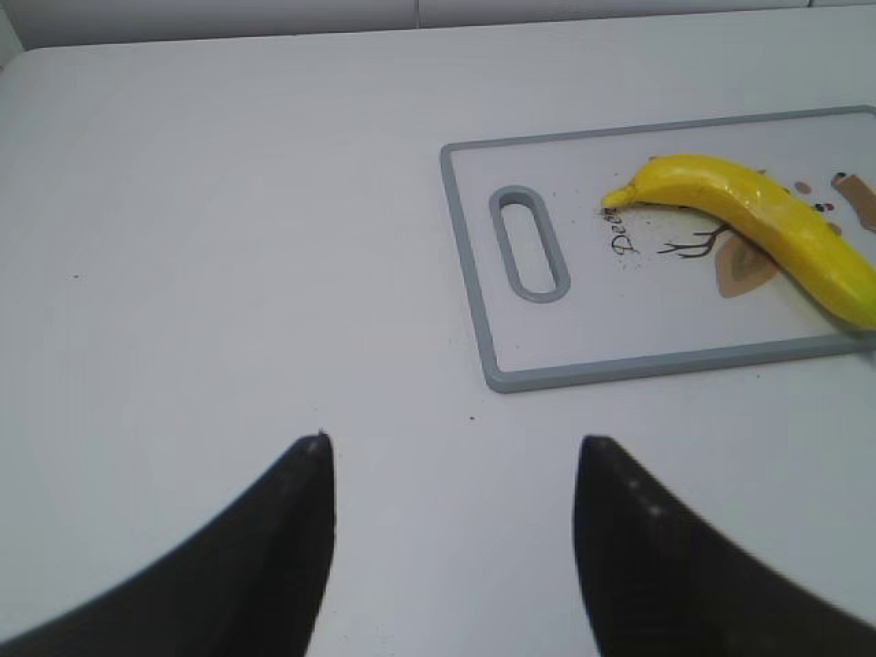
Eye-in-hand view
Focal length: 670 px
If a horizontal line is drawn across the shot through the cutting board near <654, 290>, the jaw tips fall below it.
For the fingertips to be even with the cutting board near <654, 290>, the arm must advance 0.310 meters.
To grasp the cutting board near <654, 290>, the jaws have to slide right.
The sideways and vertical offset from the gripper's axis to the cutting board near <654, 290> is 0.133 meters right and 0.068 meters down.
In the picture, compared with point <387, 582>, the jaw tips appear higher.
